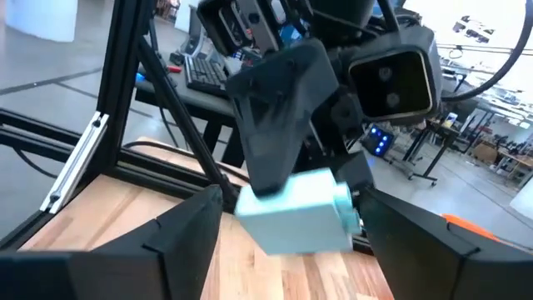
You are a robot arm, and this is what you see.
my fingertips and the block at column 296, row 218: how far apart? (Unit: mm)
11 mm in a straight line.

